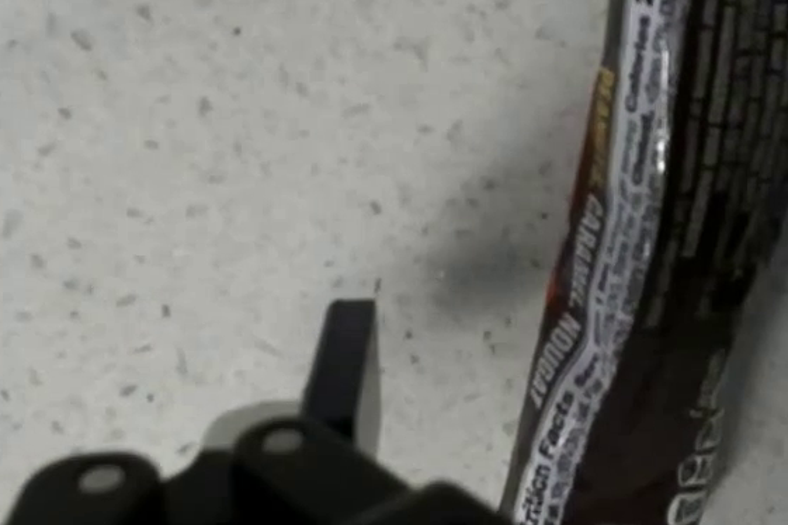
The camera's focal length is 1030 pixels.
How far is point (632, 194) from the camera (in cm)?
15.2
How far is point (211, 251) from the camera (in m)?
0.176
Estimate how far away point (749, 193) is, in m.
0.149
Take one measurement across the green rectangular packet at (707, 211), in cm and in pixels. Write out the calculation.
Actual size ≈ 3.3 cm
Endpoints: (576, 177), (780, 231)
Size in pixels = √((780 − 576)² + (231 − 177)²) = 211 px
